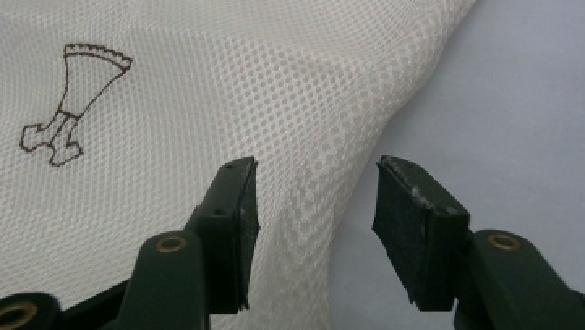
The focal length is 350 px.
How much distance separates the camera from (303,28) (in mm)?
187

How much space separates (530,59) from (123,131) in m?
0.202

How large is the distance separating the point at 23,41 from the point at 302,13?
0.608ft

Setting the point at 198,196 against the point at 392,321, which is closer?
the point at 392,321

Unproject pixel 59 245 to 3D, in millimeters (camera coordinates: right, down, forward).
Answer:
(-116, 40, 174)

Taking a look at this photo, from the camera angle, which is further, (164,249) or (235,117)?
(235,117)

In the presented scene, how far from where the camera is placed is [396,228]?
8.7cm

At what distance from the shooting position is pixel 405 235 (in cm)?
8.3

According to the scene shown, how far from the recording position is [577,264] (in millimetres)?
119

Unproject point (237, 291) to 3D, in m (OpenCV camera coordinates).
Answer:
(-0.012, 0.028, 0.076)

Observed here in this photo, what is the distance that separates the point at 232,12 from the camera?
200 mm

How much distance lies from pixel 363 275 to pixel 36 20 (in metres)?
0.258

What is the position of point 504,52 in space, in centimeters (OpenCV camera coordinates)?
(9.4, -5.0, 15.5)

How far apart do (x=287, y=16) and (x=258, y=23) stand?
1.6 cm

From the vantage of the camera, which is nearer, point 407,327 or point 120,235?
point 407,327

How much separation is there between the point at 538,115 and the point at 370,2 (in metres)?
0.099

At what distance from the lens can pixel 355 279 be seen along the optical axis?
13.4 centimetres

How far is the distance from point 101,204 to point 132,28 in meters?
0.106

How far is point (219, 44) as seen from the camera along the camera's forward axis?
0.191m

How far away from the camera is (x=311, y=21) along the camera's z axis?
7.45 inches

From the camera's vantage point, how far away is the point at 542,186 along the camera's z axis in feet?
0.430

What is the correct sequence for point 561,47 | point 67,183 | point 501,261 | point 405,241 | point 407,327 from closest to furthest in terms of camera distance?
1. point 501,261
2. point 405,241
3. point 407,327
4. point 561,47
5. point 67,183

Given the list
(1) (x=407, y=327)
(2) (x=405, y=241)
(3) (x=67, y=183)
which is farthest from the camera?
(3) (x=67, y=183)
